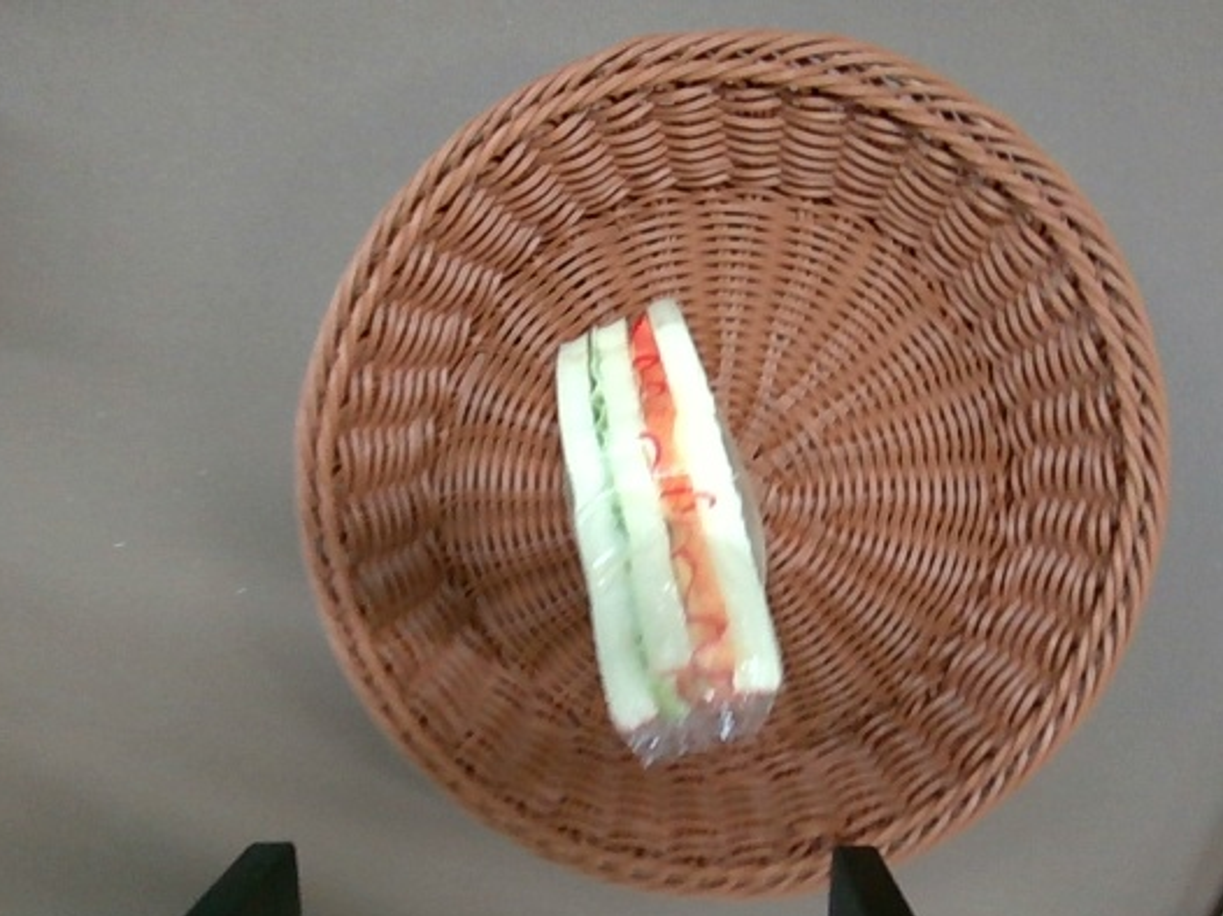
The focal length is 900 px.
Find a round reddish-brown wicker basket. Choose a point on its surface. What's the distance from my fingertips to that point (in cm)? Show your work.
Where the fingertips would meet: at (571, 859), depth ≈ 16.3 cm
Round reddish-brown wicker basket: at (914, 303), depth ≈ 33.0 cm
Forward = object depth − fingertip depth = 33.0 − 16.3 = 16.7 cm
Right of the fingertips ≈ 11.3 cm
Down from the fingertips ≈ -15.0 cm
Total distance = √(forward² + right² + down²) = √(16.7² + 11.3² + (-15.0)²) = 25.1 cm
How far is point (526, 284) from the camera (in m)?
0.33
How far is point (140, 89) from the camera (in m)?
0.34
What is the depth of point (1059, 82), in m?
0.33
